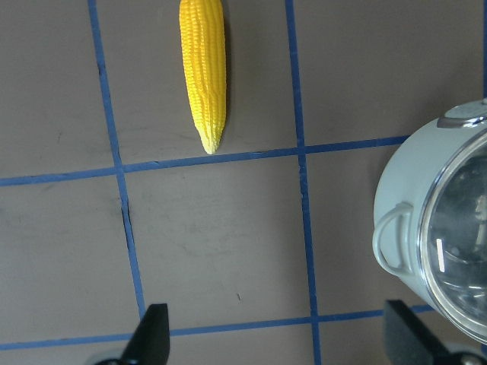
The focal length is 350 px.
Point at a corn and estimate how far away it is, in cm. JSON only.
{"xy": [200, 15], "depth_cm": 38.8}
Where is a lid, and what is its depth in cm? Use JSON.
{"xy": [453, 222], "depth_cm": 42.9}
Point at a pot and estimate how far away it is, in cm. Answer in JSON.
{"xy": [430, 205], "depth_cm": 32.6}
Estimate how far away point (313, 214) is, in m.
0.469
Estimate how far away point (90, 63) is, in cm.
43.9
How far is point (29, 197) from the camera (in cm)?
46.7
